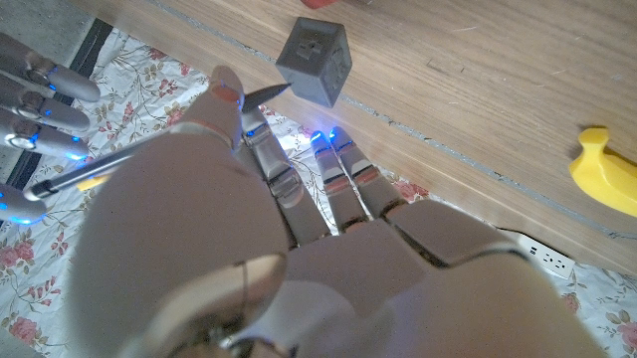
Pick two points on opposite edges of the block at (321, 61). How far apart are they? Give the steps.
Actual size ≈ 7.4 cm
Edges: (285, 44), (349, 74)
Size in the image = √((349 − 285)² + (74 − 44)²) = 71 px
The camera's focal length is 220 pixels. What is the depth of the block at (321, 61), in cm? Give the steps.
Depth = focal length × actual size / size in the image = 220 × 7.4 / 71 = 22.9 cm
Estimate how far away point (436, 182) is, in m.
0.488
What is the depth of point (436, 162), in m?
0.394
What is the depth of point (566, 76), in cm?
15.5
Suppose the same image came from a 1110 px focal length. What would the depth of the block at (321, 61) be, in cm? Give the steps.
Depth = focal length × actual size / size in the image = 1110 × 7.4 / 71 = 115.7 cm
